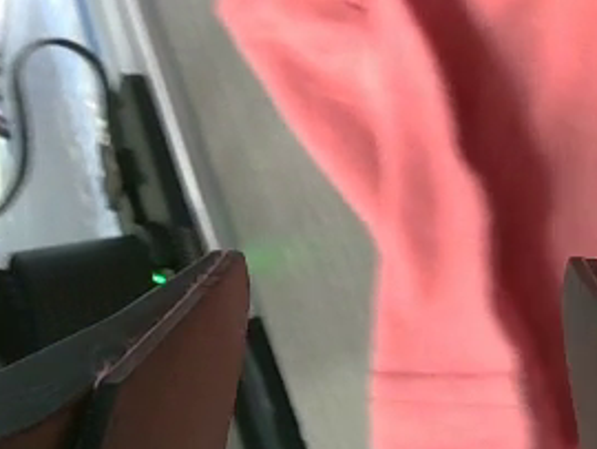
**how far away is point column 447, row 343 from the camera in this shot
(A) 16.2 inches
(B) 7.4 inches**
B

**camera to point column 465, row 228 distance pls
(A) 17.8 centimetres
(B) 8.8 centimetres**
A

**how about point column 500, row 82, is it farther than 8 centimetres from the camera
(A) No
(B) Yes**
B

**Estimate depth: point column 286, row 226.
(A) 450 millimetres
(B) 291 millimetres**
B

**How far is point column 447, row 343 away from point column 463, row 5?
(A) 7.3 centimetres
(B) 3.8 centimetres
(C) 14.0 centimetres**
A

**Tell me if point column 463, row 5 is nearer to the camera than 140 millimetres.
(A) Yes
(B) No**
B

